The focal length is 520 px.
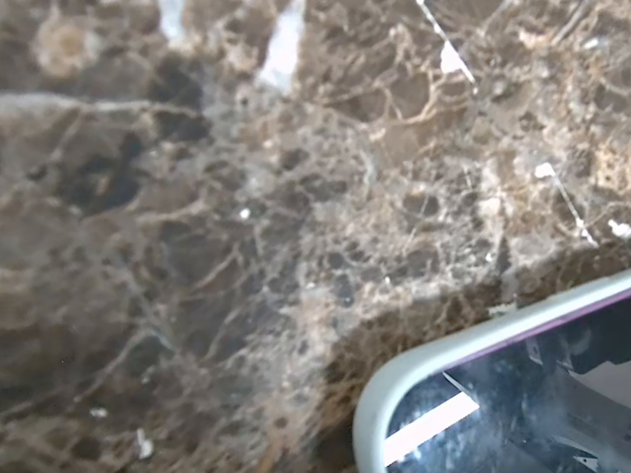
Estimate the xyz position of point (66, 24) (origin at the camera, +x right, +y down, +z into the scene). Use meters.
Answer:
(-0.034, -0.028, 0.087)

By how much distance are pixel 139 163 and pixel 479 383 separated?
0.219 feet

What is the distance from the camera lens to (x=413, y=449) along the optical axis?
86 millimetres

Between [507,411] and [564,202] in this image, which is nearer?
[507,411]

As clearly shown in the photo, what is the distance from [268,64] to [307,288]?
1.44 inches

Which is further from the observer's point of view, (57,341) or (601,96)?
(601,96)

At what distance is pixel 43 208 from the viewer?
84mm

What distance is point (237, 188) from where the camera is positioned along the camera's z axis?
0.092m

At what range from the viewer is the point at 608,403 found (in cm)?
10.2

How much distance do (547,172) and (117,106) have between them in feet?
0.280

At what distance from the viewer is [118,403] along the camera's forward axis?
8.5 centimetres

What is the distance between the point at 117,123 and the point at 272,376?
0.044m

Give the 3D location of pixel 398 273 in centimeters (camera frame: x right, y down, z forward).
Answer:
(1.7, 0.7, 9.9)

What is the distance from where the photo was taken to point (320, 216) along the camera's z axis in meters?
0.096

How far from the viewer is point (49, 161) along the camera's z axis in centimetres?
8.5

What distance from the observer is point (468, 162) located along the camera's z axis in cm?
10.6

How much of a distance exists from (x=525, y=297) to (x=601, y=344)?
0.76 inches

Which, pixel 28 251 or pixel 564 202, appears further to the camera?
pixel 564 202

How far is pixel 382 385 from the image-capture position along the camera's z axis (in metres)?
0.089

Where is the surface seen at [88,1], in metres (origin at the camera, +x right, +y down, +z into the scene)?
(-0.032, -0.032, 0.088)

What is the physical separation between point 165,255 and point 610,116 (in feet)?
0.345
